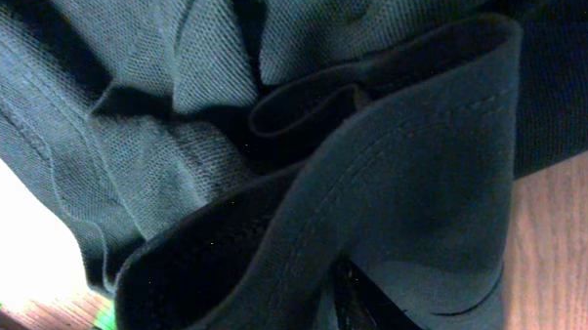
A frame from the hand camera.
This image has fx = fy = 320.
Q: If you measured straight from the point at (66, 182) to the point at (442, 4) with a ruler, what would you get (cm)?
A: About 11.5 cm apart.
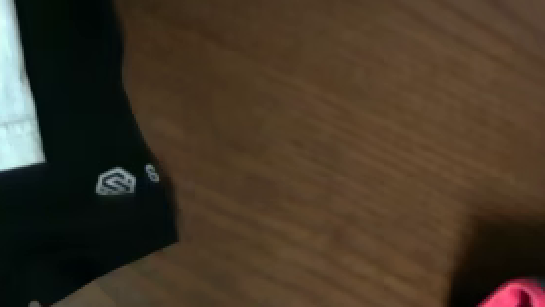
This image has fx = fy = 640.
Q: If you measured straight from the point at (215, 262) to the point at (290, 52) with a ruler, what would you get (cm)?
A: About 11.5 cm apart.
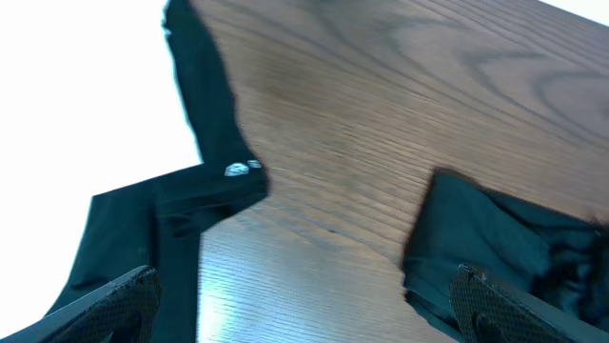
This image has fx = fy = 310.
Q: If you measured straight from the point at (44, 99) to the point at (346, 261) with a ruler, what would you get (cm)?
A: About 32.5 cm apart.
